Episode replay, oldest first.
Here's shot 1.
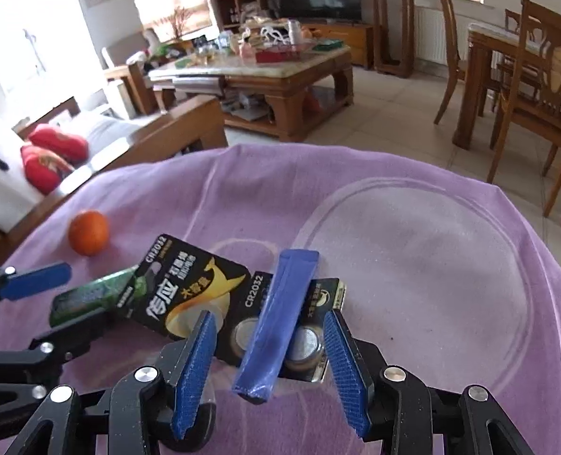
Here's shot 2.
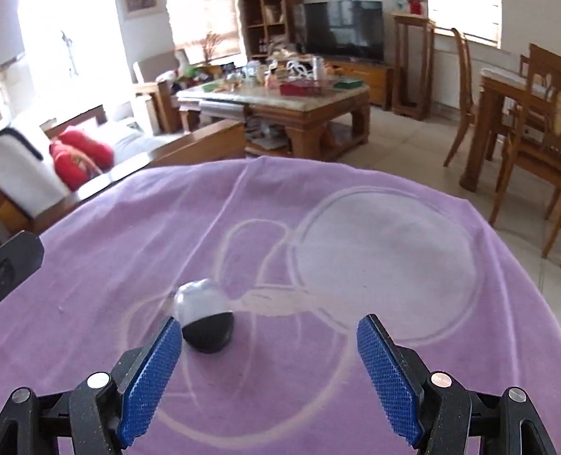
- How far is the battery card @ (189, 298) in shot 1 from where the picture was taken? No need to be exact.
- 16 centimetres.
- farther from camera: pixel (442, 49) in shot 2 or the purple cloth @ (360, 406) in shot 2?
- Pixel (442, 49) in shot 2.
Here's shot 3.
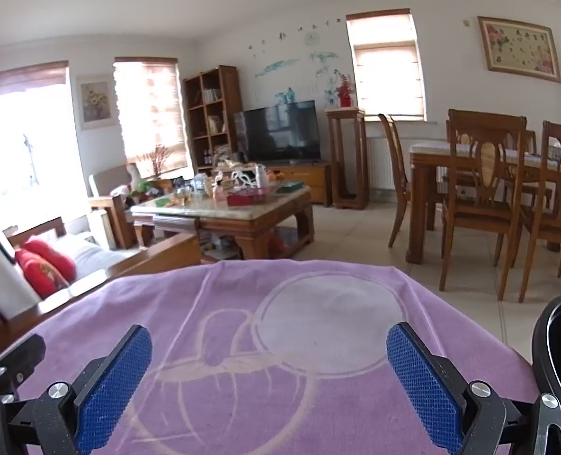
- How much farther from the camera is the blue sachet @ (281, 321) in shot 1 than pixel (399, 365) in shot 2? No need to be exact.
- 6 centimetres.
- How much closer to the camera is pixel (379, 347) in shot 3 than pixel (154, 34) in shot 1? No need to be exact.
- 240 centimetres.
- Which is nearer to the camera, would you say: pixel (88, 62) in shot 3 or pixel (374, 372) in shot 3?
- Pixel (374, 372) in shot 3.
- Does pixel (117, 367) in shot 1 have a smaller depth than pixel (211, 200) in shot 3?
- Yes.
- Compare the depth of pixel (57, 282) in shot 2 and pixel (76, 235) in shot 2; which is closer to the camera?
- Pixel (57, 282) in shot 2.
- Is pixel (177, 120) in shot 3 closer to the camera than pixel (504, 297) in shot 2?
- No.
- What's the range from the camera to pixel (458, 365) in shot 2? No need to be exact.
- 14 centimetres.
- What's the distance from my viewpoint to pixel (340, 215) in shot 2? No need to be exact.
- 25 centimetres.
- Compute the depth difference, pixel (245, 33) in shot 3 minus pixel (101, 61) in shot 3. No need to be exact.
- 76 centimetres.
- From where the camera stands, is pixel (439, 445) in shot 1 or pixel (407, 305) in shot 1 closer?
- Pixel (439, 445) in shot 1.
